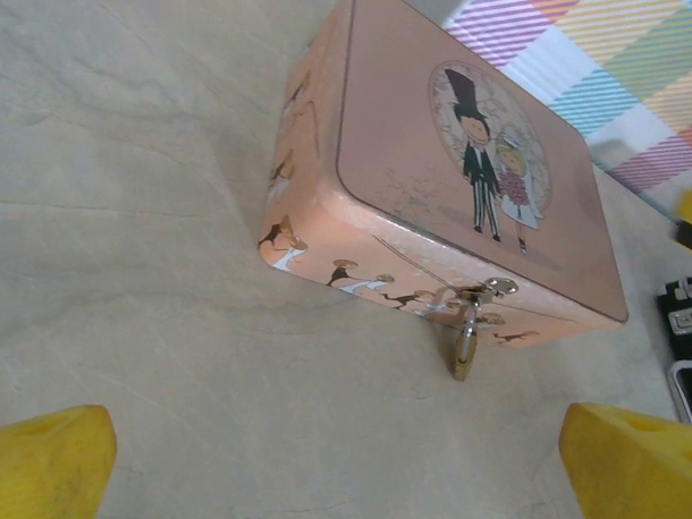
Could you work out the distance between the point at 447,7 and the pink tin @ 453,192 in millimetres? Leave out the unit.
321

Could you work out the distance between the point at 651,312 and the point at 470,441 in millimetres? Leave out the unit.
378

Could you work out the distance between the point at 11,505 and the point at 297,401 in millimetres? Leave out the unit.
182

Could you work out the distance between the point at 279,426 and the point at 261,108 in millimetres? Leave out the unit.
205

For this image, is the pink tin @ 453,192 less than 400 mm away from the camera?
Yes

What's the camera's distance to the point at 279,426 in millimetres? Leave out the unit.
230

